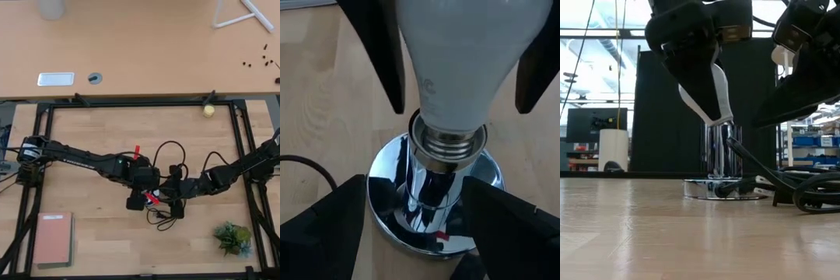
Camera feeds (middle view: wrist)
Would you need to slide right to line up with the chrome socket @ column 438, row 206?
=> yes
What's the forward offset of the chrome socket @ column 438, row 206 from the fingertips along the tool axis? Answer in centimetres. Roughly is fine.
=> 4 cm
